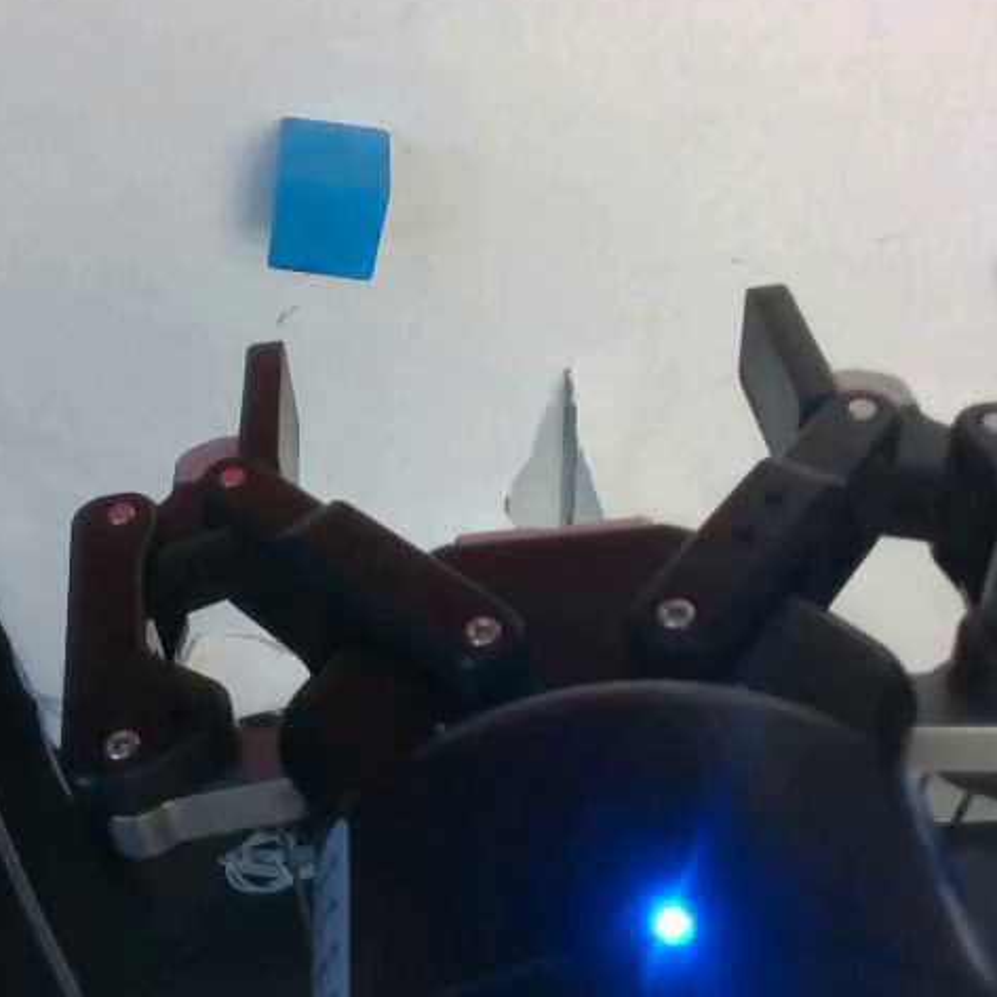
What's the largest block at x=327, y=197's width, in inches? 2.0 in.
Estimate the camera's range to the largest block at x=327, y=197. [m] 0.555 m.
